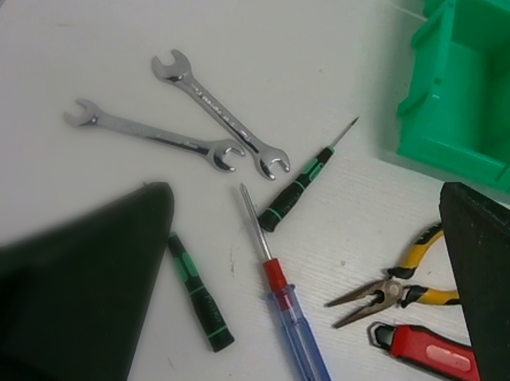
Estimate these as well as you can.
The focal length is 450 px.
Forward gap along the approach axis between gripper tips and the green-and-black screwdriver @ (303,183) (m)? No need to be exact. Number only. 0.14
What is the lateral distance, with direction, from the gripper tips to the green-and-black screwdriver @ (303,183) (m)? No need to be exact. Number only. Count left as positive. 0.01
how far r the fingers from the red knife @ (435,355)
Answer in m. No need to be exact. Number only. 0.29
